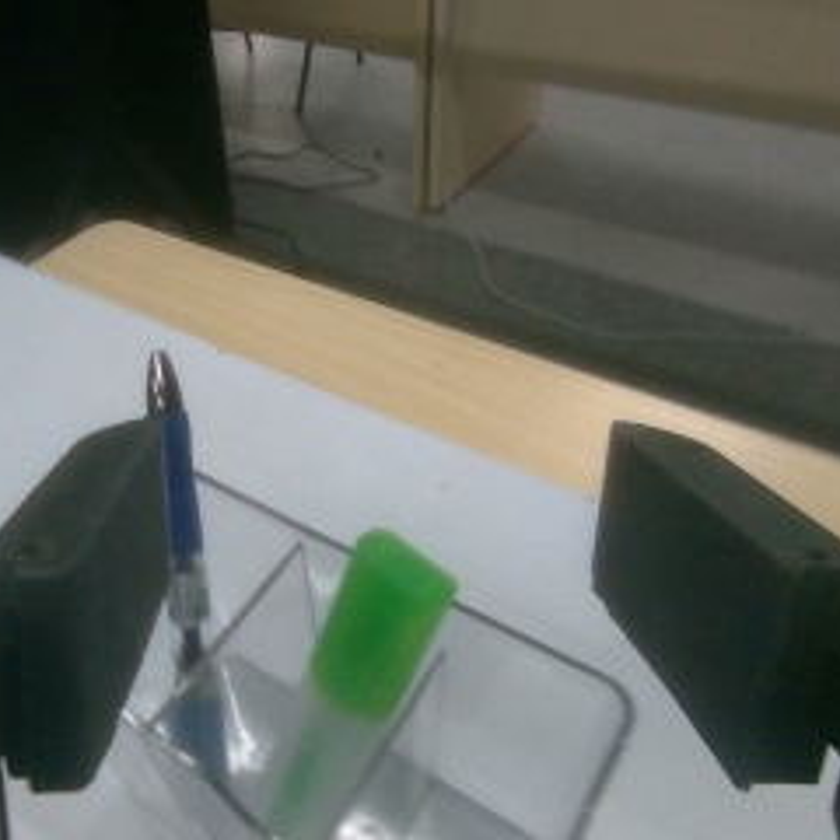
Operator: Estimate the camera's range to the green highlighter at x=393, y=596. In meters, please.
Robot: 0.164 m from the camera.
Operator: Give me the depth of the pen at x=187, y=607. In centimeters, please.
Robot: The camera is 20.5 cm from the pen at x=187, y=607.
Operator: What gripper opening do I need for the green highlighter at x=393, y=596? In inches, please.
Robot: About 0.9 in, judging by the image.
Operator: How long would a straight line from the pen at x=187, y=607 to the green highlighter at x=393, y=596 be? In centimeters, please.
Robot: About 6.7 cm apart.
